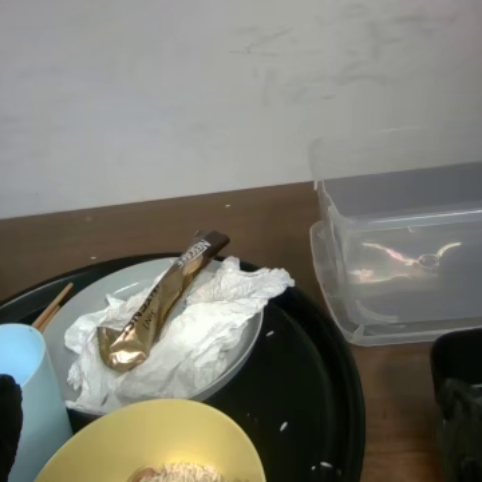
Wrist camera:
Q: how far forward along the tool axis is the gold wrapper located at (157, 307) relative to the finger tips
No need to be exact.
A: 21 centimeters
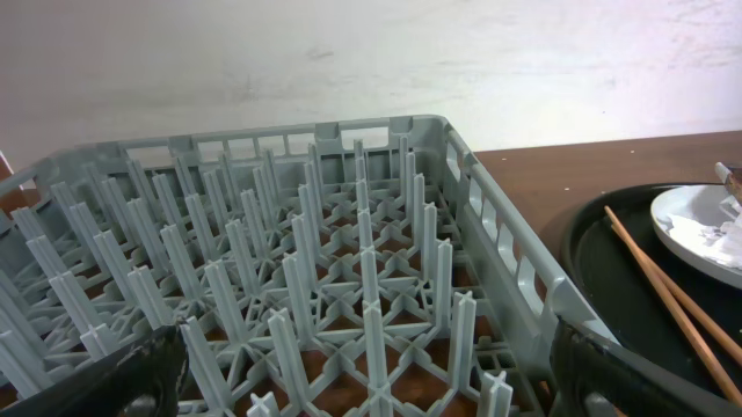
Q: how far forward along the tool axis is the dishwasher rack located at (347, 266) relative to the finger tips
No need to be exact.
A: 23 centimeters
